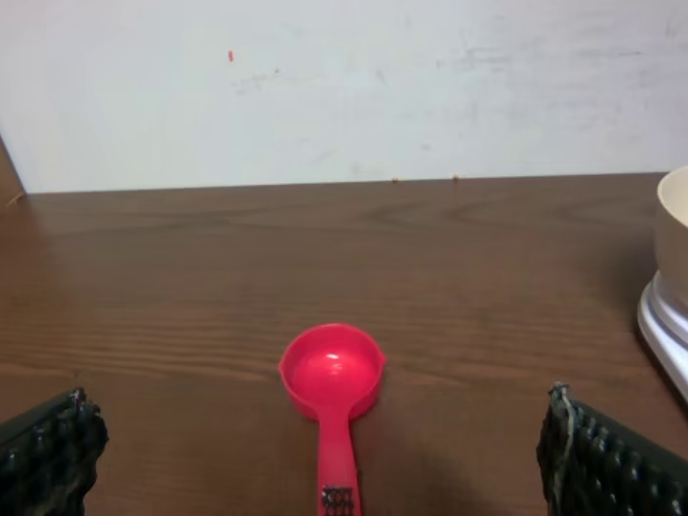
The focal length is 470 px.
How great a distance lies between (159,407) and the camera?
0.305 m

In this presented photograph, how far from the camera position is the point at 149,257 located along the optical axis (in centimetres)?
47.8

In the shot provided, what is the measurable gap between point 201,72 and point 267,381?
1.324 feet

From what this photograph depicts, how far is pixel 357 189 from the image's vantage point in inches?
23.25

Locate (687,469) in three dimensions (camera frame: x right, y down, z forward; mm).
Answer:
(50, 31, 69)

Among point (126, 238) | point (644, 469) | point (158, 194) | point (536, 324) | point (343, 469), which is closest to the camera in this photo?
point (644, 469)

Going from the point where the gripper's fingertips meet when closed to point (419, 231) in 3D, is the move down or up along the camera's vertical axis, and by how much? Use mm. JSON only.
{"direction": "up", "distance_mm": 61}

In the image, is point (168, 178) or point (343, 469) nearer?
point (343, 469)

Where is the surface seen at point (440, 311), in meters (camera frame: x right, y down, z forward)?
(0.076, 0.043, 0.374)

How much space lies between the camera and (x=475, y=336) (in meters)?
0.349

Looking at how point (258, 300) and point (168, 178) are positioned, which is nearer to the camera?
point (258, 300)

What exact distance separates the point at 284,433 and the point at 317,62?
0.419 m

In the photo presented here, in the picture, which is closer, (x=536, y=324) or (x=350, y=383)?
(x=350, y=383)

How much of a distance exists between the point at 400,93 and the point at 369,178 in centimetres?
11.3

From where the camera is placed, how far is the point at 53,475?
0.081 meters

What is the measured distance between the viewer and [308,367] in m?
0.309

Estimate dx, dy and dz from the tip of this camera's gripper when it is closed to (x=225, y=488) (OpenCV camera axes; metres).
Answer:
(-0.061, 0.094, 0.160)

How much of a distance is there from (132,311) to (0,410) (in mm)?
119

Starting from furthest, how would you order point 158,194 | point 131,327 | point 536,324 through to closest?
point 158,194
point 131,327
point 536,324

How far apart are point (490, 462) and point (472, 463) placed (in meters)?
0.010

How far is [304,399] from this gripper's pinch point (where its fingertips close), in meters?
0.204

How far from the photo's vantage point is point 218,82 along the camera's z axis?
0.556m

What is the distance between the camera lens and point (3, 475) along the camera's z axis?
68 millimetres

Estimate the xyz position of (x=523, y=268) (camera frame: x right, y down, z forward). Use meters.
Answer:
(0.159, 0.009, 0.418)

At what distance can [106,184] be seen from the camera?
2.108ft

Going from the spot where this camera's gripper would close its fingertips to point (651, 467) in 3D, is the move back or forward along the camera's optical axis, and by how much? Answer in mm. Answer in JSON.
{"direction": "back", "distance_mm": 25}

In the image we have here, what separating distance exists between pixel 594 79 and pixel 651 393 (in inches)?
14.86
